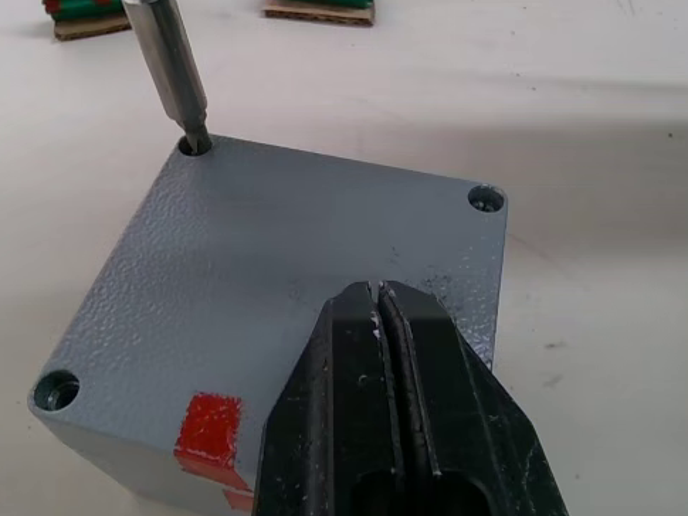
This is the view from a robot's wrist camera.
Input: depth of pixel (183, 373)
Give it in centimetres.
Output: ~10 cm
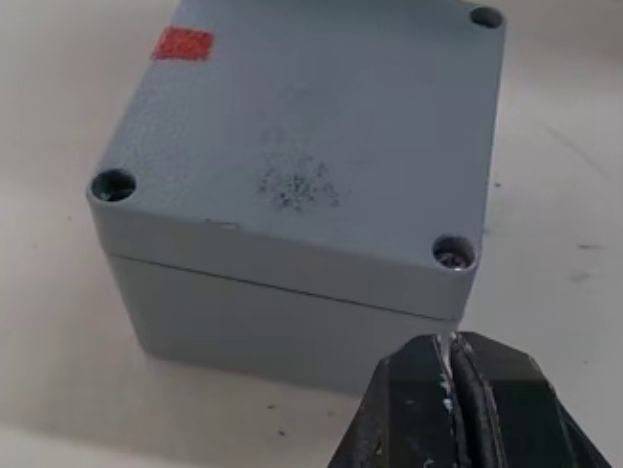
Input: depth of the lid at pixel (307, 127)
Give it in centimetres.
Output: ~15 cm
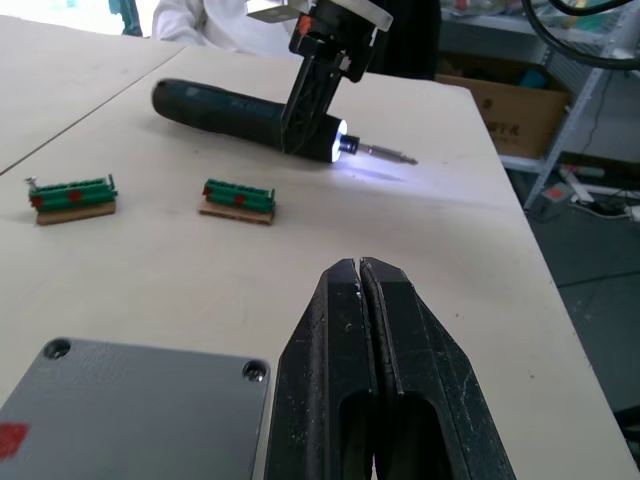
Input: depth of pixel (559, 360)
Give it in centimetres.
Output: ~21 cm
